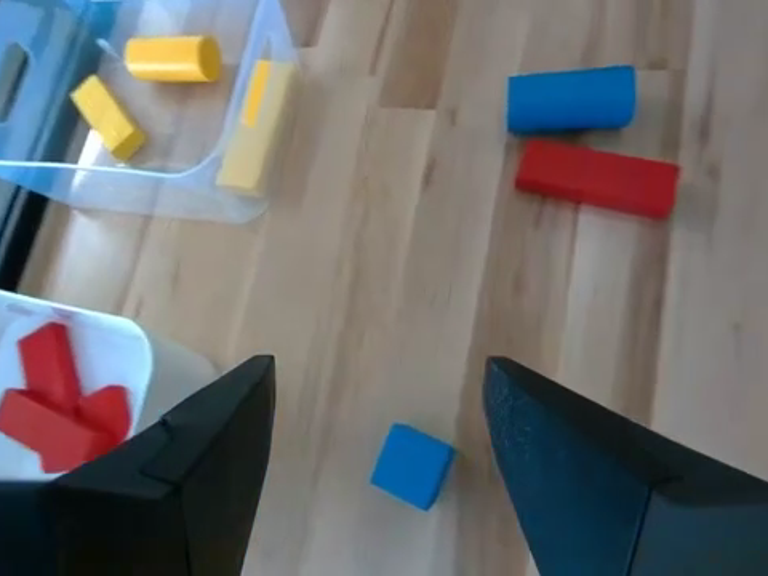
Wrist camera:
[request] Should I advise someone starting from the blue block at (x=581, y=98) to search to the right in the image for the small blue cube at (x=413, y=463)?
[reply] No.
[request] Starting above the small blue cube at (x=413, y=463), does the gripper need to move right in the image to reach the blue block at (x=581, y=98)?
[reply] Yes.
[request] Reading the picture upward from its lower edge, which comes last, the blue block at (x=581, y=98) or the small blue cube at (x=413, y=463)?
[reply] The blue block.
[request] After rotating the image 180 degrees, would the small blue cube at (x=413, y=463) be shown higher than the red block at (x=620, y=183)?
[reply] Yes.
